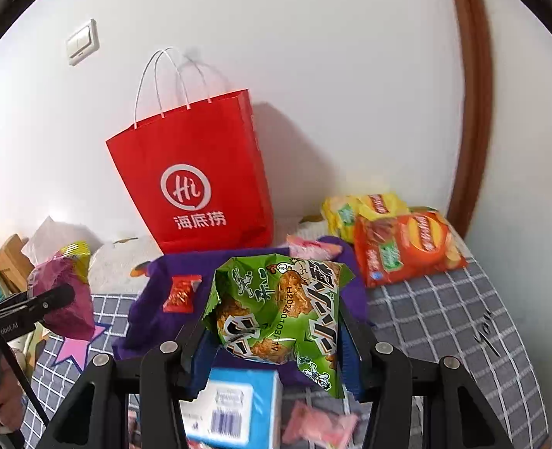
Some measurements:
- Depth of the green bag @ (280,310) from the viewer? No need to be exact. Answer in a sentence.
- Measured from the camera, the green bag @ (280,310) is 9 cm away.
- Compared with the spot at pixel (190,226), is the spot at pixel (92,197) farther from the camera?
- Yes.
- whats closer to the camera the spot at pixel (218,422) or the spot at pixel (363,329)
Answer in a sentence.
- In the comparison between the spot at pixel (218,422) and the spot at pixel (363,329), the closer to the camera is the spot at pixel (363,329).
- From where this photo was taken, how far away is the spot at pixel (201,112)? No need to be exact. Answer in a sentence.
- In this image, the depth of the spot at pixel (201,112) is roughly 28 cm.
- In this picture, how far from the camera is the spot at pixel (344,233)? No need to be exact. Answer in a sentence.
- The spot at pixel (344,233) has a depth from the camera of 39 cm.
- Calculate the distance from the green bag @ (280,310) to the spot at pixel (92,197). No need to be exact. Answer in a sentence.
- From the green bag @ (280,310) to the spot at pixel (92,197) it is 62 cm.
